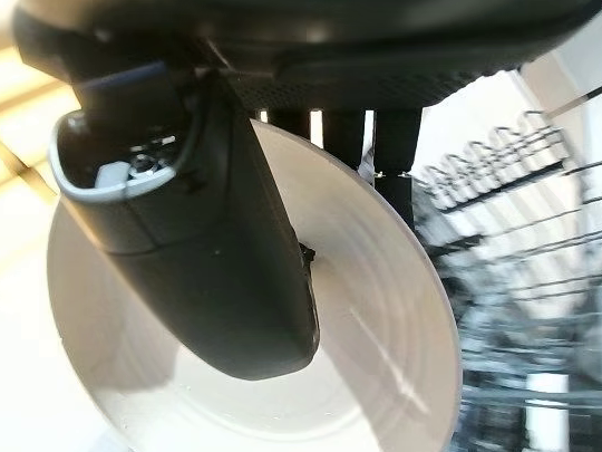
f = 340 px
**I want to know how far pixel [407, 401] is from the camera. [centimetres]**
11.5 centimetres

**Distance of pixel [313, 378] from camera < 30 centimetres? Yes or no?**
yes

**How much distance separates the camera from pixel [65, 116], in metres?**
0.054 metres

